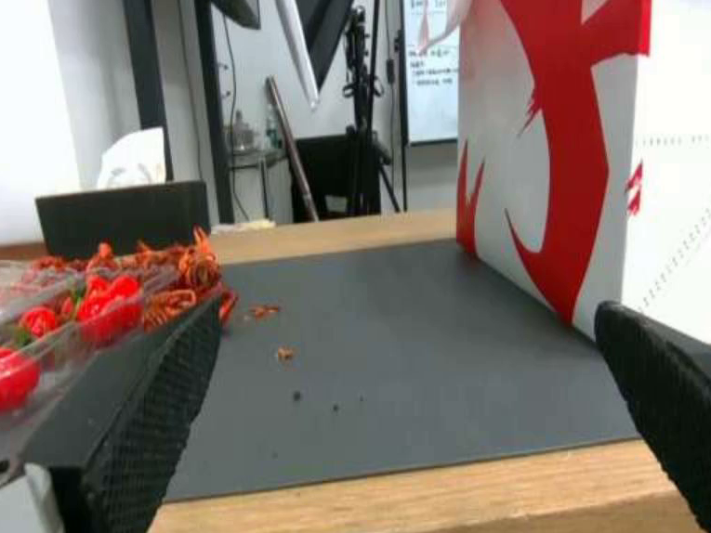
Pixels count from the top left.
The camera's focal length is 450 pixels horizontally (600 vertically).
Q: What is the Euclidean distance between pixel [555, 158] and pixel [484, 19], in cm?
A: 14.5 cm
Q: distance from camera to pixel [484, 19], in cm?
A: 40.4 cm
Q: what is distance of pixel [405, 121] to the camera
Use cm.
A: 260.1 cm
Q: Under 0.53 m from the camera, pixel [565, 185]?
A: Yes
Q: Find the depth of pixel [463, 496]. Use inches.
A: 7.2 in
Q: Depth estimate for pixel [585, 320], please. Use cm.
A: 29.1 cm
